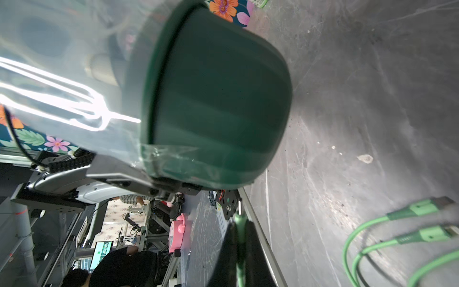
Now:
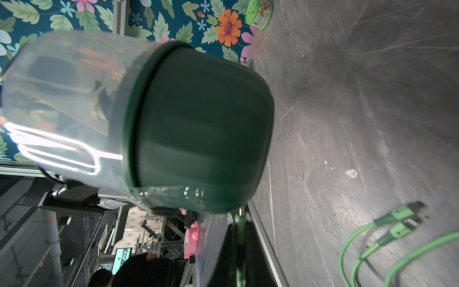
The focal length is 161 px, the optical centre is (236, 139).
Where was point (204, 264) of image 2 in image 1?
[190, 258]
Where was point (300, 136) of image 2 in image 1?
[302, 120]
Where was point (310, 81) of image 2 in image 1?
[316, 59]
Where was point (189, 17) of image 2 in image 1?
out of view
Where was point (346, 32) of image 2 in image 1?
[363, 0]
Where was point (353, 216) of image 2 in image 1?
[367, 206]
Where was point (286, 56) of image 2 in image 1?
[289, 34]
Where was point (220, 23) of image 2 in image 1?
out of view
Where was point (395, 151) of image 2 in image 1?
[423, 131]
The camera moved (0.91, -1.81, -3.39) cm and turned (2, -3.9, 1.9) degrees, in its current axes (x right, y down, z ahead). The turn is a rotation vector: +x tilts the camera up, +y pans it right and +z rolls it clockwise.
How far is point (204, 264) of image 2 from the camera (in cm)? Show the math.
Match in image 1: (190, 258)
Lens distortion: small, but non-square pixels can throw off triangulation
Depth ≈ 61.0 cm
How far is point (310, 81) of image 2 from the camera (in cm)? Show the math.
Match in image 1: (316, 59)
Lens distortion: small, but non-square pixels can throw off triangulation
Depth ≈ 27.4 cm
